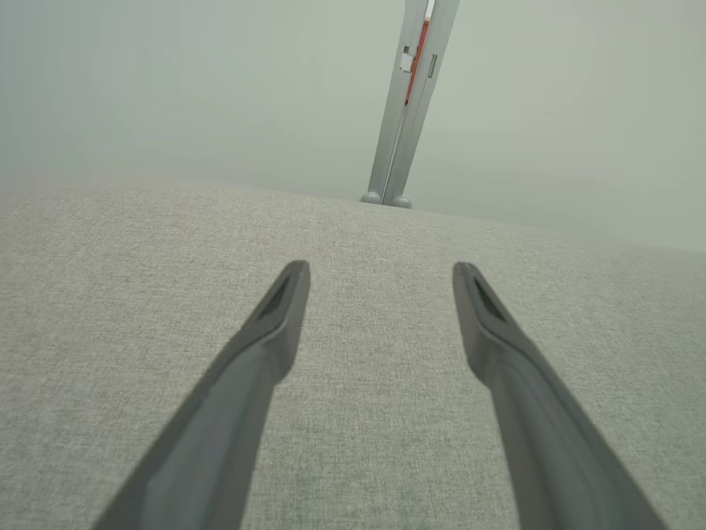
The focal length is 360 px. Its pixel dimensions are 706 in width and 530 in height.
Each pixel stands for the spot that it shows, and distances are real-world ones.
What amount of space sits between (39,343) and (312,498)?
6.61 inches

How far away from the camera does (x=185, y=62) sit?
565 mm

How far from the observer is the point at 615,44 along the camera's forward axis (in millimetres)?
557

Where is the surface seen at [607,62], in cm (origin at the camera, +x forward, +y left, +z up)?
(57.3, -44.3, 35.4)

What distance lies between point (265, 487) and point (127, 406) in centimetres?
7.8

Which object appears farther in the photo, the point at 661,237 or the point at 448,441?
the point at 661,237

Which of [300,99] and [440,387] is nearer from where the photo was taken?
[440,387]

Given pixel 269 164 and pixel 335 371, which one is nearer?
pixel 335 371

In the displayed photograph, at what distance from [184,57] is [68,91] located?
0.210m

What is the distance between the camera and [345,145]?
0.654m

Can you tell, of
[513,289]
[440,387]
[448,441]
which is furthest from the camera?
[513,289]

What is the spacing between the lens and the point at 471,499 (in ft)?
0.551

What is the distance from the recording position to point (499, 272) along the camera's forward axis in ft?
1.042

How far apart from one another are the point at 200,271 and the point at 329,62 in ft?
1.524

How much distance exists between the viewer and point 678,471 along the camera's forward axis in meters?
0.193

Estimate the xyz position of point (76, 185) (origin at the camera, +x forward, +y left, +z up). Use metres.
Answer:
(0.336, 0.257, 0.075)

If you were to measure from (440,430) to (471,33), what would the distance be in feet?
1.974

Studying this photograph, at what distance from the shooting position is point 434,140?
25.79 inches

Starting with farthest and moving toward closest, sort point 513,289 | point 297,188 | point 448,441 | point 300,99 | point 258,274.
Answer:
point 297,188, point 300,99, point 513,289, point 258,274, point 448,441

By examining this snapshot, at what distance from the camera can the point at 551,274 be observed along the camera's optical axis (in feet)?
1.089

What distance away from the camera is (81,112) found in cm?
60.7

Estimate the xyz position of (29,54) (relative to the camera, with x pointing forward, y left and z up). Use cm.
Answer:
(54.8, 51.3, 33.3)

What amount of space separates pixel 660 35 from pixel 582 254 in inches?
19.51
